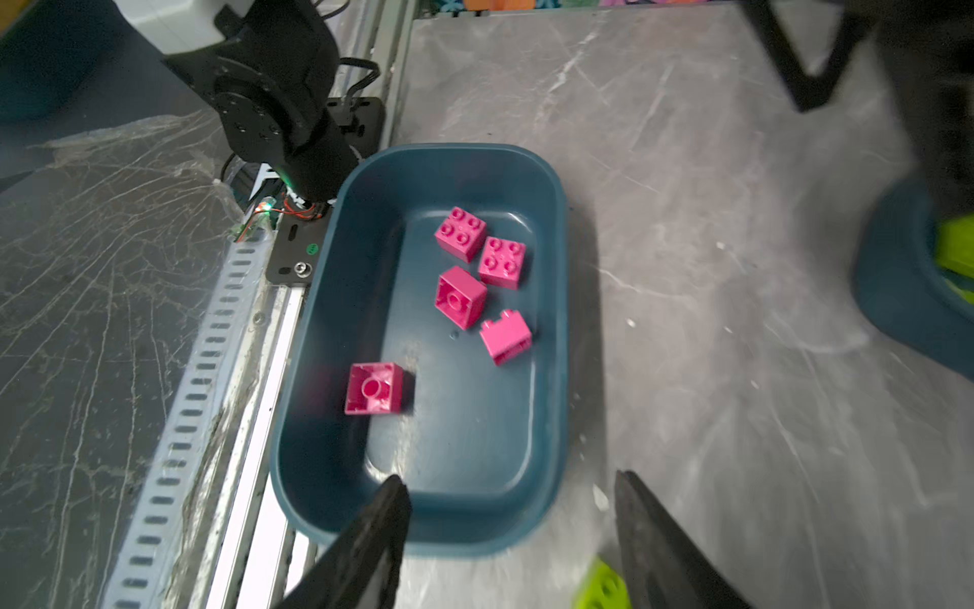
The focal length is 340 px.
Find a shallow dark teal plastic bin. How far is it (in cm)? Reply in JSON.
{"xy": [475, 445], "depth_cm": 24.6}
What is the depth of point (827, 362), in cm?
25.3
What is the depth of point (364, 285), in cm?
27.6
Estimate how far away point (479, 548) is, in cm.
16.8
